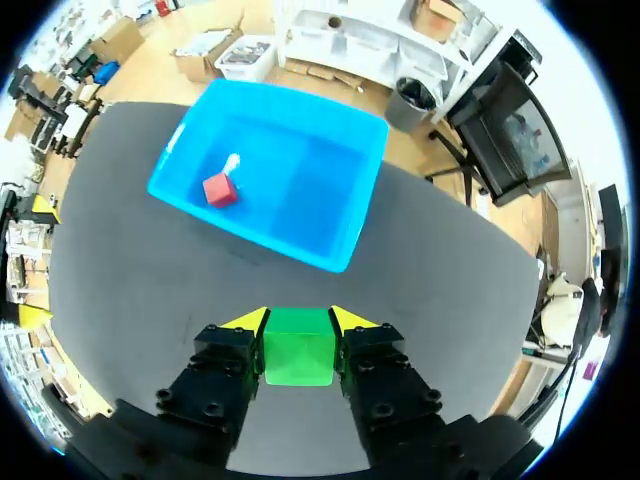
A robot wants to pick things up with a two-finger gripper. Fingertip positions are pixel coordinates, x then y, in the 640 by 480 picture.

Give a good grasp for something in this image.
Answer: [[227, 242], [238, 215]]

